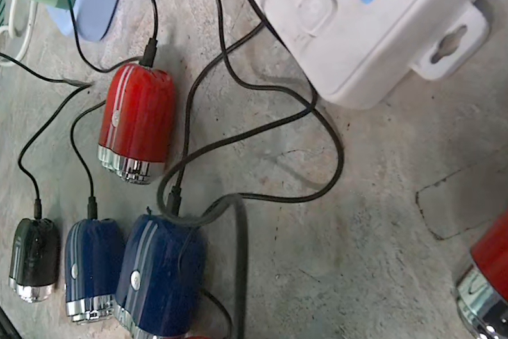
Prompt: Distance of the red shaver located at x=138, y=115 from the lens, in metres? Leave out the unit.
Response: 0.267

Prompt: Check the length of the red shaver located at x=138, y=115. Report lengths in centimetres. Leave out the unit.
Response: 6.8

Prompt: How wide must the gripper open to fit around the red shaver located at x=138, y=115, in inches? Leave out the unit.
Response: 1.8

